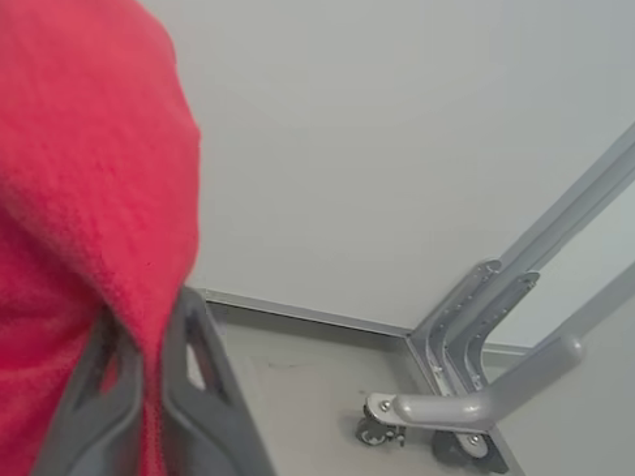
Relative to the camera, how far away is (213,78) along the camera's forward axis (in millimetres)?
636

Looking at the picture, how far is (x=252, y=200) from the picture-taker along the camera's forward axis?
2.472 ft

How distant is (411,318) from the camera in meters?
0.995

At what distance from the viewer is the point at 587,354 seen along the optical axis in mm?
737

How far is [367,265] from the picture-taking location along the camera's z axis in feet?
2.914

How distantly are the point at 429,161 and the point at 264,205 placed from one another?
196 mm

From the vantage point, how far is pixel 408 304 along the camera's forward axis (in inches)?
38.11

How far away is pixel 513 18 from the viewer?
2.332ft

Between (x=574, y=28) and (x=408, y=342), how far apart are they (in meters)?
0.459

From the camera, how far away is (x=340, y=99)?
705mm

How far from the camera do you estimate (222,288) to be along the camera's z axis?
2.722ft

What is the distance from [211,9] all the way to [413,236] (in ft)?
1.358

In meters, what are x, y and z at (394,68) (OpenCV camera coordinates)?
(0.074, -0.174, 0.702)

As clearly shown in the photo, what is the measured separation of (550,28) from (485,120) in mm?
110

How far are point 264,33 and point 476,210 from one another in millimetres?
390

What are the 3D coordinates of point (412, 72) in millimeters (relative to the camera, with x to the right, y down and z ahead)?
(93, -171, 714)

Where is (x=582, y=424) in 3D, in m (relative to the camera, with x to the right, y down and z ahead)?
(0.257, 0.188, 0.724)
